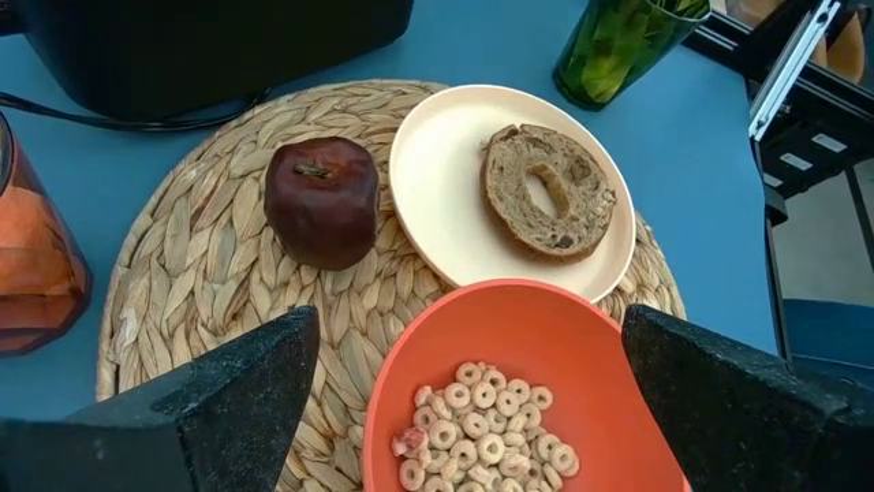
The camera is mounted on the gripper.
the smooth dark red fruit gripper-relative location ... left: 2.6 inches, up: 0.7 inches, forward: 4.4 inches
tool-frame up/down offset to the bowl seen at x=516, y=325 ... down: 2.5 inches
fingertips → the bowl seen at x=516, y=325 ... 5.1 inches
